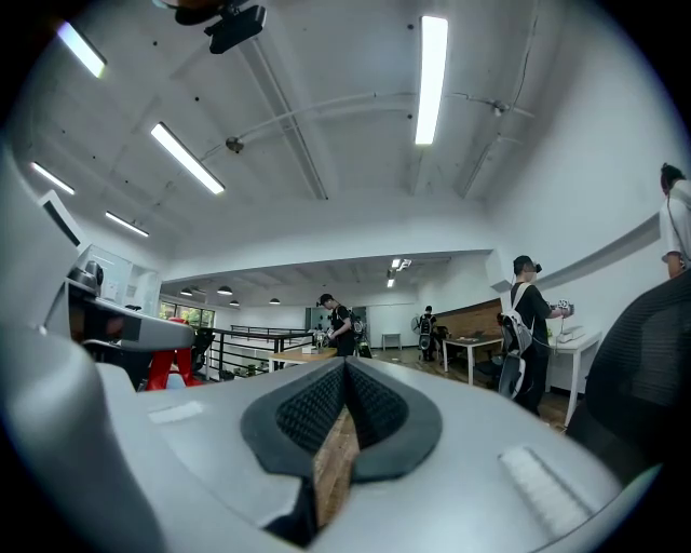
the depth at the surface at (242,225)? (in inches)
123.5 inches.

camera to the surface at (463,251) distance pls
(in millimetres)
2199 millimetres.

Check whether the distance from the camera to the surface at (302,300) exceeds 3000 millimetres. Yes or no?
Yes.

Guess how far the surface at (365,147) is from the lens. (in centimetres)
199.5 centimetres.

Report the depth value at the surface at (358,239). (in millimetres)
2555 millimetres.

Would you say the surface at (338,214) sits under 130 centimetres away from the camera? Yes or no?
No.

